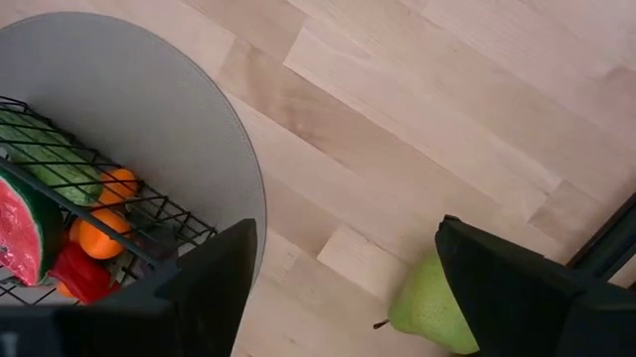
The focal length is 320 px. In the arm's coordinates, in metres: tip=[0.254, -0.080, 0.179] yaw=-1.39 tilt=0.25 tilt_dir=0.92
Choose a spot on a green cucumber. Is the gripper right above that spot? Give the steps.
Green cucumber: at (25, 153)
Where the gripper would land: (367, 160)
Offset right in the image ≈ -0.283 m
Offset up in the image ≈ 0.009 m
Image right, in the arm's axes = (cos(yaw), sin(yaw)) = (cos(-1.39), sin(-1.39)) = (0.180, -0.984)
Image up, in the arm's axes = (-sin(yaw), cos(yaw)) = (0.984, 0.180)
Move = offset right × image right + offset up × image up = -0.283 × (0.180, -0.984) + 0.009 × (0.984, 0.180) = (-0.042, 0.280) m
Target = tip + move = (0.254, -0.080) + (-0.042, 0.280) = (0.212, 0.200) m
Length of the move = √((-0.042)² + 0.280²) = 0.283 m
Lined up (within 0.02 m)? 0.283 ≥ 0.02, so no
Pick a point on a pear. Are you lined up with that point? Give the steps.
Pear: at (424, 312)
Where the gripper would land: (367, 160)
Offset right in the image ≈ 0.050 m
Offset up in the image ≈ -0.112 m
Image right, in the arm's axes = (cos(yaw), sin(yaw)) = (cos(-1.39), sin(-1.39)) = (0.180, -0.984)
Image up, in the arm's axes = (-sin(yaw), cos(yaw)) = (0.984, 0.180)
Move = offset right × image right + offset up × image up = 0.050 × (0.180, -0.984) + (-0.112) × (0.984, 0.180) = (-0.101, -0.069) m
Target = tip + move = (0.254, -0.080) + (-0.101, -0.069) = (0.153, -0.149) m
Length of the move = √((-0.101)² + (-0.069)²) = 0.122 m
Lined up (within 0.02 m)? 0.122 ≥ 0.02, so no
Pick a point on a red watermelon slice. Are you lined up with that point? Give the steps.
Red watermelon slice: at (32, 242)
Where the gripper would land: (367, 160)
Offset right in the image ≈ -0.272 m
Offset up in the image ≈ -0.064 m
Image right, in the arm's axes = (cos(yaw), sin(yaw)) = (cos(-1.39), sin(-1.39)) = (0.180, -0.984)
Image up, in the arm's axes = (-sin(yaw), cos(yaw)) = (0.984, 0.180)
Move = offset right × image right + offset up × image up = -0.272 × (0.180, -0.984) + (-0.064) × (0.984, 0.180) = (-0.112, 0.256) m
Target = tip + move = (0.254, -0.080) + (-0.112, 0.256) = (0.142, 0.176) m
Length of the move = √((-0.112)² + 0.256²) = 0.279 m
Lined up (within 0.02 m)? 0.279 ≥ 0.02, so no
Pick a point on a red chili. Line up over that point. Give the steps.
Red chili: at (84, 278)
Where the gripper would land: (367, 160)
Offset right in the image ≈ -0.256 m
Offset up in the image ≈ -0.109 m
Image right, in the arm's axes = (cos(yaw), sin(yaw)) = (cos(-1.39), sin(-1.39)) = (0.180, -0.984)
Image up, in the arm's axes = (-sin(yaw), cos(yaw)) = (0.984, 0.180)
Move = offset right × image right + offset up × image up = -0.256 × (0.180, -0.984) + (-0.109) × (0.984, 0.180) = (-0.153, 0.232) m
Target = tip + move = (0.254, -0.080) + (-0.153, 0.232) = (0.101, 0.152) m
Length of the move = √((-0.153)² + 0.232²) = 0.278 m
Lined up before moving (within 0.02 m)? 0.278 ≥ 0.02, so no
